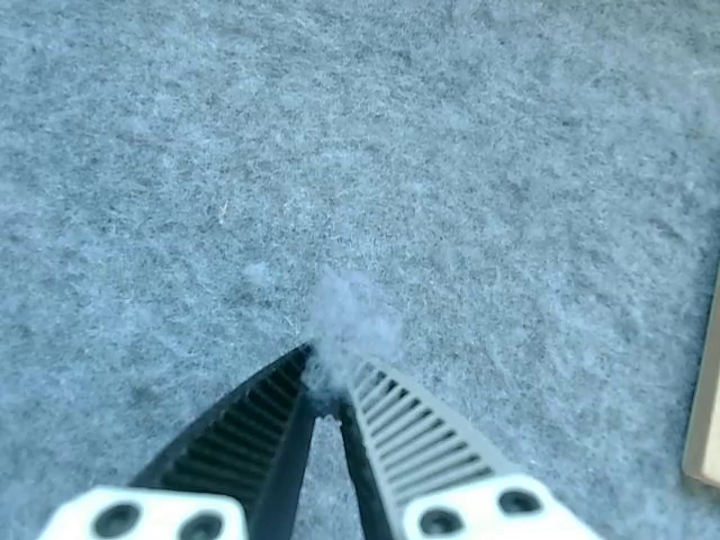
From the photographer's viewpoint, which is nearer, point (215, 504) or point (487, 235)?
point (215, 504)

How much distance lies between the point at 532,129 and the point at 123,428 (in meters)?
0.155

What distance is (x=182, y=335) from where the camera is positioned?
0.141m

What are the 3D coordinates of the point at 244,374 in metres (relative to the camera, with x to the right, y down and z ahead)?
(-0.032, 0.028, 0.141)

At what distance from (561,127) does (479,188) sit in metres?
0.039

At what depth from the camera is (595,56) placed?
0.185 m

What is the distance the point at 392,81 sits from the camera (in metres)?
0.171

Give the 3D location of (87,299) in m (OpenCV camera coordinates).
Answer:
(-0.075, 0.008, 0.141)

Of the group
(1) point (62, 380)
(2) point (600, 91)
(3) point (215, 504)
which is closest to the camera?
(3) point (215, 504)

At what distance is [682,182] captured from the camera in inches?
6.94

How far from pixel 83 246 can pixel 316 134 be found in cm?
7.6

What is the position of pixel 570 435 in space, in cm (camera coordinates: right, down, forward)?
(6.2, 4.8, 14.9)

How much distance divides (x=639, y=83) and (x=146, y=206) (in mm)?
174

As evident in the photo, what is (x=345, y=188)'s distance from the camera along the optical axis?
159 millimetres

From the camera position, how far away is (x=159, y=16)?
0.541ft

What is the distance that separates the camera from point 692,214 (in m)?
0.173

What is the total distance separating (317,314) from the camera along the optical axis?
5.80 inches

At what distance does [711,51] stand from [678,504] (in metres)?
0.164

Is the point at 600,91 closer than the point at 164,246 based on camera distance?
No

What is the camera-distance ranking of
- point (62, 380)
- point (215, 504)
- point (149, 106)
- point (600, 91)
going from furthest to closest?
point (600, 91) → point (149, 106) → point (62, 380) → point (215, 504)

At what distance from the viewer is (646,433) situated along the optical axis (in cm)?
15.3

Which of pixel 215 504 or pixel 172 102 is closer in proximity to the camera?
pixel 215 504

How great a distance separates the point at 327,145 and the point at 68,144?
77 millimetres
